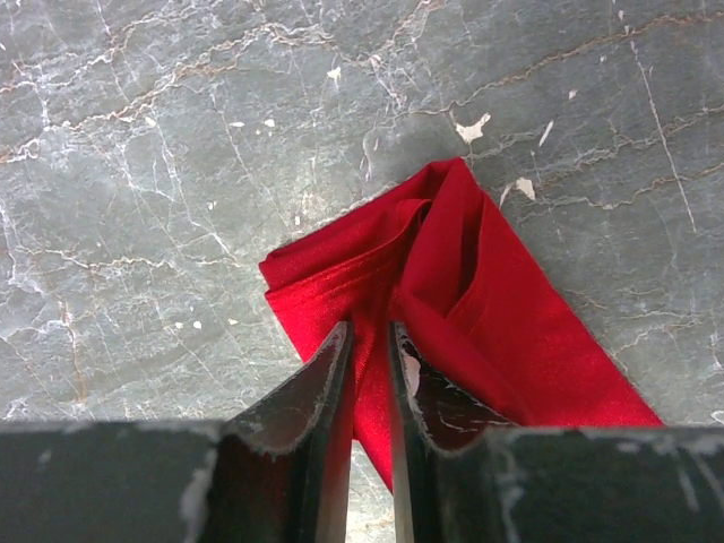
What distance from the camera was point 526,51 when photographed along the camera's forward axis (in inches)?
5.67

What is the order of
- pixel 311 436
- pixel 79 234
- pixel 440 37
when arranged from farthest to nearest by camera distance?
pixel 79 234 → pixel 440 37 → pixel 311 436

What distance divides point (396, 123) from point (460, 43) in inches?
1.19

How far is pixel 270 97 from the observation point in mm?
157

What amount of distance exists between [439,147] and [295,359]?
3.54 inches

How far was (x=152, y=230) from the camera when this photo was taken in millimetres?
174

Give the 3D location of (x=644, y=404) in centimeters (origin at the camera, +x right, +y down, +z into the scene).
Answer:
(9.7, 4.6, 16.5)

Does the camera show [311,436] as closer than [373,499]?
Yes

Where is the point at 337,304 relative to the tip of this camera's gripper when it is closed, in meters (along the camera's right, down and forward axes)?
(-0.010, -0.008, 0.013)

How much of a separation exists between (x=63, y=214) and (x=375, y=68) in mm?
121

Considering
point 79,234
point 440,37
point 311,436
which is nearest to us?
point 311,436

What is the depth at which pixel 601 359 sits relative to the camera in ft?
0.53

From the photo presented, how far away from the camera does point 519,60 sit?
14.5 cm

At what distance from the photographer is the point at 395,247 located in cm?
15.5

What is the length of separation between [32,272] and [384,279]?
0.13 metres

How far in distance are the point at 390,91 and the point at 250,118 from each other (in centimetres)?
4.6

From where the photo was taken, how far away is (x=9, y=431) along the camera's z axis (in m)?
0.04

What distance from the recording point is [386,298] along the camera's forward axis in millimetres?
158

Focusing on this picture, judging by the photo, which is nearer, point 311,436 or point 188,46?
point 311,436

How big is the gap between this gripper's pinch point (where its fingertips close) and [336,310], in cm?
1.8

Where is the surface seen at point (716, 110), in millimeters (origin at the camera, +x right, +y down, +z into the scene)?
(105, -48, 141)

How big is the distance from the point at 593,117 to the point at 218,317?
142 mm

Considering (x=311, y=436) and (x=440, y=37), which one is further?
(x=440, y=37)

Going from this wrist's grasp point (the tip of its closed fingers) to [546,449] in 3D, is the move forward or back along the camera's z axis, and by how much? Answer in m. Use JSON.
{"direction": "back", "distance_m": 0.117}

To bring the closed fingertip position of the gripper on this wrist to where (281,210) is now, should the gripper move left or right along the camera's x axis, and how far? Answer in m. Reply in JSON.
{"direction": "left", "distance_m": 0.029}

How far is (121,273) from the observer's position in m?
0.18

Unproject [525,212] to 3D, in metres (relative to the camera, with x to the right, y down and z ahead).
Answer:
(0.053, -0.019, 0.156)
